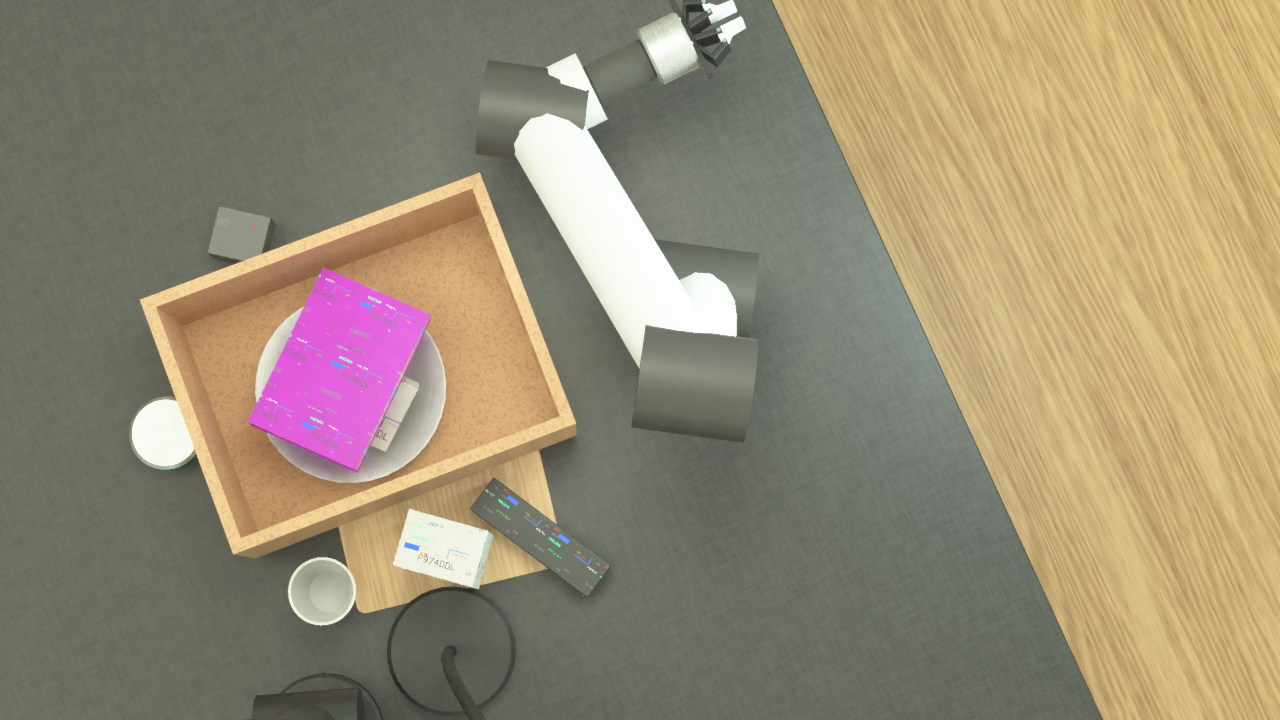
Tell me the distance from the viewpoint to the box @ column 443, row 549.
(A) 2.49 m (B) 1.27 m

A

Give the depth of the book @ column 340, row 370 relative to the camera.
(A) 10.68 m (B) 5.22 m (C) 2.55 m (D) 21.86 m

C

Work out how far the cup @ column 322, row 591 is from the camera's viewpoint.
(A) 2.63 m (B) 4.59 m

A

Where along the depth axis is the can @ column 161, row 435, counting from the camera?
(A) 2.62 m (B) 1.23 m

A

